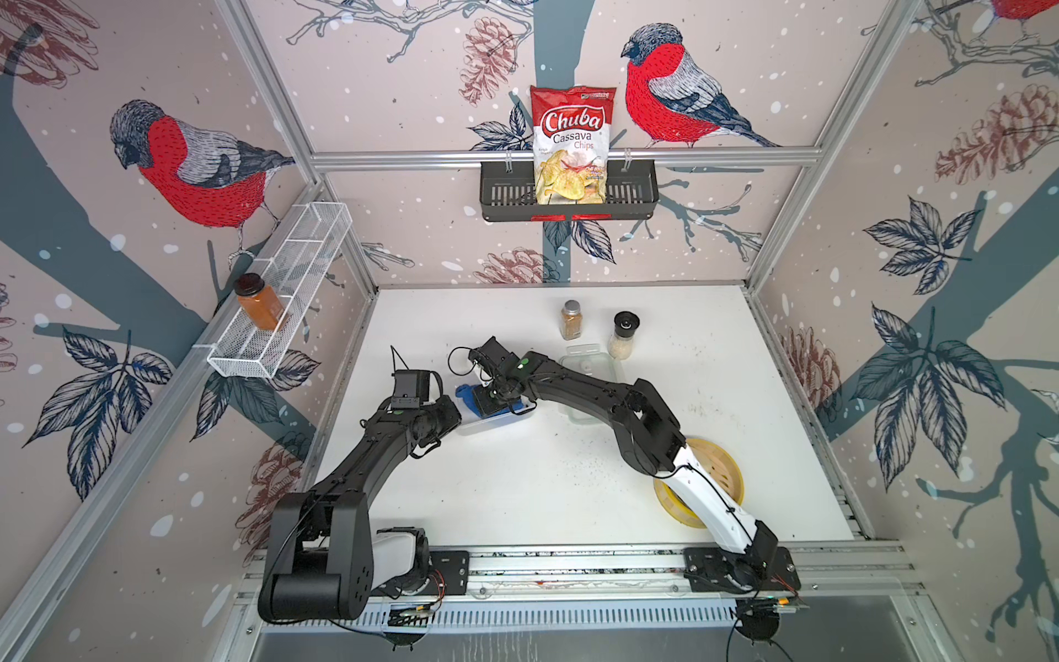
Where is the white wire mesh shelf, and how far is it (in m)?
(294, 262), 0.853 m
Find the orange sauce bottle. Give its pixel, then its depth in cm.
(258, 303), 67.2 cm
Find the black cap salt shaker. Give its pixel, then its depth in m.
(626, 323), 0.988 m
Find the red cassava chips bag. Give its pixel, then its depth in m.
(571, 126), 0.865 m
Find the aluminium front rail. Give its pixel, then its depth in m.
(894, 564), 0.765 m
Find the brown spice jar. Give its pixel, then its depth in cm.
(571, 318), 104.0 cm
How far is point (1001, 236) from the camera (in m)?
0.599
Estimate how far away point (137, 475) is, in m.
0.523
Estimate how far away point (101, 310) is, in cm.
52.2
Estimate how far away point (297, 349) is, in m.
0.932
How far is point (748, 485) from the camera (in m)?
0.848
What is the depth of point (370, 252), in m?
1.187
